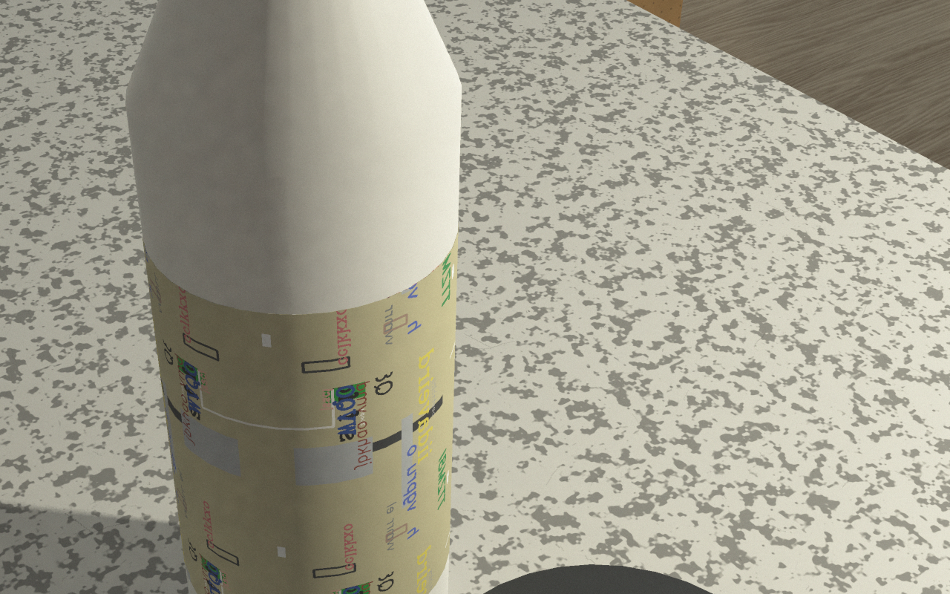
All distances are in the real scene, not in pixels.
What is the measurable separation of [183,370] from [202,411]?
1.1cm

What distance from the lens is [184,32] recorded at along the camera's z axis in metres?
0.30

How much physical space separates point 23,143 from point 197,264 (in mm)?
382

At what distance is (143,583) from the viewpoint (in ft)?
1.48

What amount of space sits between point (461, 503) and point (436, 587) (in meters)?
0.08

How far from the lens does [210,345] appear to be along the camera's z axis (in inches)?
13.01

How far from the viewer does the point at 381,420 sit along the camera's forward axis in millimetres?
346

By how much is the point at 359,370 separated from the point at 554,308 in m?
0.25

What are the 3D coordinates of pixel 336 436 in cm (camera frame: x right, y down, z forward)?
(-3.3, 3.3, 34.3)

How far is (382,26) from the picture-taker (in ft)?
0.98

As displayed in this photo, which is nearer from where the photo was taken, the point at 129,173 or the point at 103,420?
the point at 103,420

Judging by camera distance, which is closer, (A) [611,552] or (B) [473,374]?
(A) [611,552]

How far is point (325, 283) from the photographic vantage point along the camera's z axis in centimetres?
31.6

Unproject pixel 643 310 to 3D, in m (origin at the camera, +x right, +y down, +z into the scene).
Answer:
(0.067, 0.005, 0.575)

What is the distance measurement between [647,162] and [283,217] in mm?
385

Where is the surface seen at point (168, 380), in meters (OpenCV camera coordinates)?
(-0.075, 0.021, 0.354)

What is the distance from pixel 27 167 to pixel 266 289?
0.37 metres

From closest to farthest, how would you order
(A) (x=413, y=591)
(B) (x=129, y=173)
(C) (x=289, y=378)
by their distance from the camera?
1. (C) (x=289, y=378)
2. (A) (x=413, y=591)
3. (B) (x=129, y=173)

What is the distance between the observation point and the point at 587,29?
2.552 feet

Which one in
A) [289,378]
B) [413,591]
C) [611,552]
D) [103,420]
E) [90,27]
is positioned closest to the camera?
[289,378]

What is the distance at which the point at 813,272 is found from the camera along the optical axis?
1.968ft

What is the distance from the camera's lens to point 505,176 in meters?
0.65

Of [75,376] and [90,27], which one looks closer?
[75,376]
